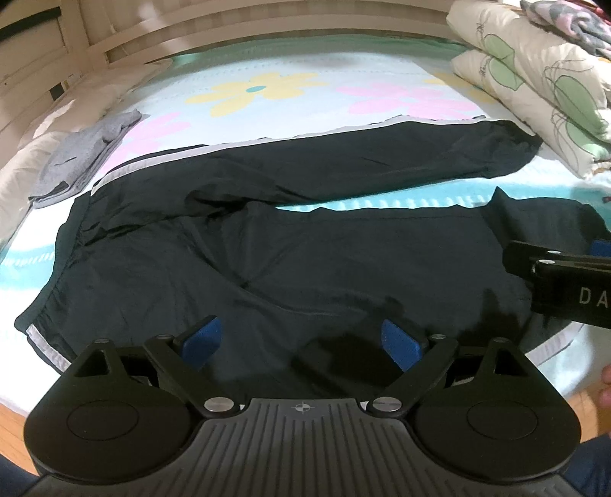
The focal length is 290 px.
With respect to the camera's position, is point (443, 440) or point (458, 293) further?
point (458, 293)

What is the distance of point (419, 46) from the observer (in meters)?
0.895

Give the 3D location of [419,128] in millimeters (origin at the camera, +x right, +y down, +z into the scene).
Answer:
(194, -218, 419)

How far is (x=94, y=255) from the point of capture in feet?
0.988

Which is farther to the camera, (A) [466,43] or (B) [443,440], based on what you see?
(A) [466,43]

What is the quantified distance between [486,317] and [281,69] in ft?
2.659

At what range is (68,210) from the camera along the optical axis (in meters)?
0.388

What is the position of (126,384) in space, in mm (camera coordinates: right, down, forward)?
(-49, 35, 63)

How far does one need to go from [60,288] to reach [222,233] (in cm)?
23.9

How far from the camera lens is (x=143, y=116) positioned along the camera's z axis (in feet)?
1.967

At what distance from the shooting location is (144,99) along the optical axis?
2.288ft

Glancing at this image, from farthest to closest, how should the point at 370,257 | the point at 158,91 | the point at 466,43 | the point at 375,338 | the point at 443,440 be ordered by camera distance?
the point at 466,43
the point at 158,91
the point at 370,257
the point at 375,338
the point at 443,440

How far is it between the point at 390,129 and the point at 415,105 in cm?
16.7

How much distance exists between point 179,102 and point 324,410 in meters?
0.784

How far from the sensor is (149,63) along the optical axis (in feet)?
3.074

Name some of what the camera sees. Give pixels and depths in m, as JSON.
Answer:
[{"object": "flowered bed", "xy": [267, 88], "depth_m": 0.607}]

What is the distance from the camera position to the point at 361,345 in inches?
8.91

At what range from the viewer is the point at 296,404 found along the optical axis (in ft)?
0.209
